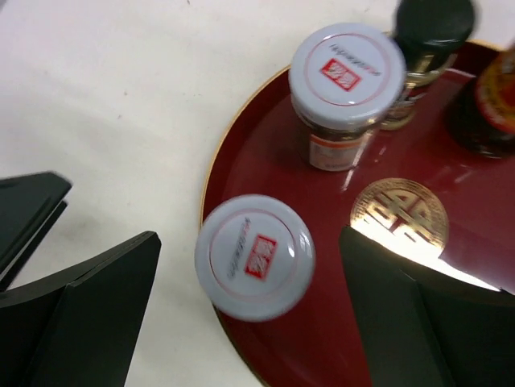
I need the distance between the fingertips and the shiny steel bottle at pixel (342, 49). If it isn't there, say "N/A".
N/A
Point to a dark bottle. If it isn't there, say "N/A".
(484, 113)
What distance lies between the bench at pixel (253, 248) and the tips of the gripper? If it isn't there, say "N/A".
N/A
